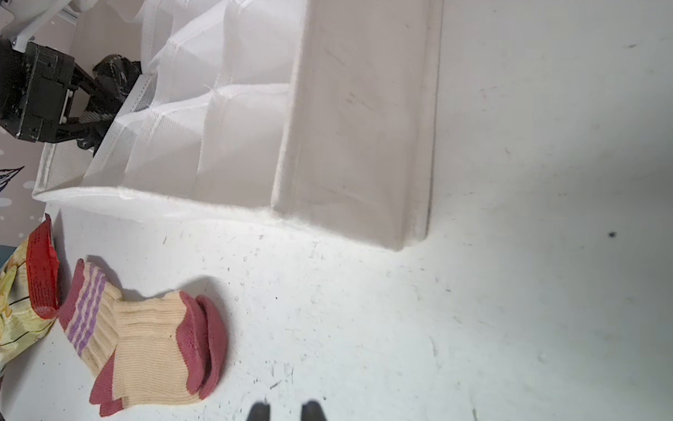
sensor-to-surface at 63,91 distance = 0.258 m
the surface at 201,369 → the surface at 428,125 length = 0.213 m
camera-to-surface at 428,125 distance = 0.213 m
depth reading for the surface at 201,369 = 0.254 m
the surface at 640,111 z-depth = 0.167 m
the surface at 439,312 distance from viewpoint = 0.193 m
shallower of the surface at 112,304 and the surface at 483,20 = the surface at 483,20
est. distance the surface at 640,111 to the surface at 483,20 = 0.085 m
